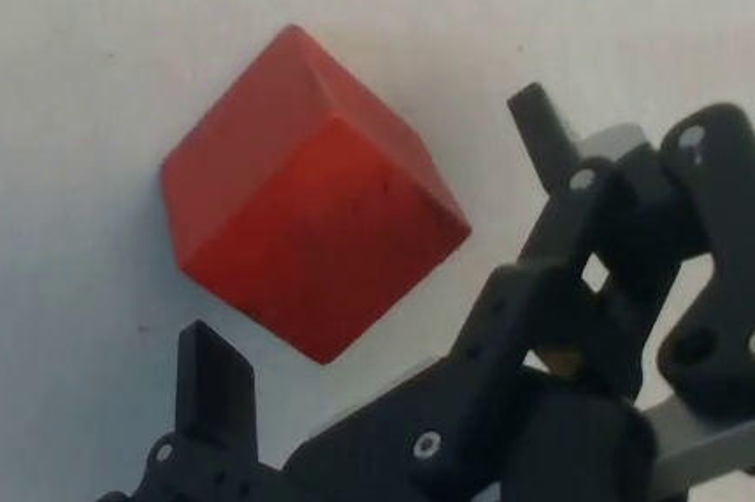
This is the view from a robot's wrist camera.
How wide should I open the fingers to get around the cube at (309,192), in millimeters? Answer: Around 66 millimeters, I'd say.
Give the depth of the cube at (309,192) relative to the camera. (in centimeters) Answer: It's about 22.8 centimeters away.
